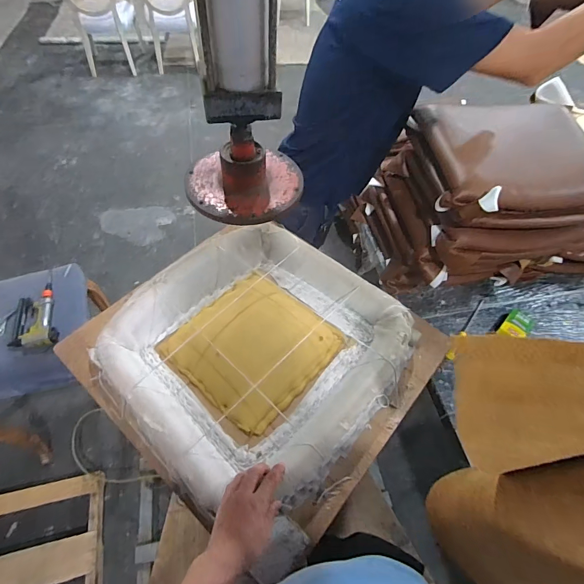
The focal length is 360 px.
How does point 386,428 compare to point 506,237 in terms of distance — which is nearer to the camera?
point 386,428

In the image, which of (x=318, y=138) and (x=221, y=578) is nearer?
(x=221, y=578)

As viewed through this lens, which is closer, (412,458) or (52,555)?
(52,555)

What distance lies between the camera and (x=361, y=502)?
131.1 cm

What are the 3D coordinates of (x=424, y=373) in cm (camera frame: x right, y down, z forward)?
(28.9, 17.8, 79.7)

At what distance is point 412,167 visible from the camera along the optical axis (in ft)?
3.777

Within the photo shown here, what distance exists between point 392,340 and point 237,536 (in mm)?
459

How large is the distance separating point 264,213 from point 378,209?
3.339 feet

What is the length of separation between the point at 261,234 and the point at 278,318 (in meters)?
0.257

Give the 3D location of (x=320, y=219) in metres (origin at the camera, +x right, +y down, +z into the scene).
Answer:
(0.087, -0.220, 1.100)

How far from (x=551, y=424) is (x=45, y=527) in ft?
5.986

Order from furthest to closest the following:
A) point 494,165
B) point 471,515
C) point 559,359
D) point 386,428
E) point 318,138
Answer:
1. point 494,165
2. point 318,138
3. point 386,428
4. point 471,515
5. point 559,359

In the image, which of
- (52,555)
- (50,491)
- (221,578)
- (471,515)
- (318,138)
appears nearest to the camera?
(221,578)

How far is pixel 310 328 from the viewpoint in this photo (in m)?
0.809

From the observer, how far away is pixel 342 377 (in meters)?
0.789

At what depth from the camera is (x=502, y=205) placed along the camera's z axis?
962 mm

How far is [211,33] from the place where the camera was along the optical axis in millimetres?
305

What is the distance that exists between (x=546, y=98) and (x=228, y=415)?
1425 millimetres

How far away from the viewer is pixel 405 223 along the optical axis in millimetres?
1212

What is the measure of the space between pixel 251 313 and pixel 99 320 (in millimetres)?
363

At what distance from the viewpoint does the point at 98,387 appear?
752 mm

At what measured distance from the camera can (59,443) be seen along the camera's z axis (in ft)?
5.393

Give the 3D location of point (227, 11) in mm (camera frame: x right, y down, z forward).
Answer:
(-53, -228, 296)
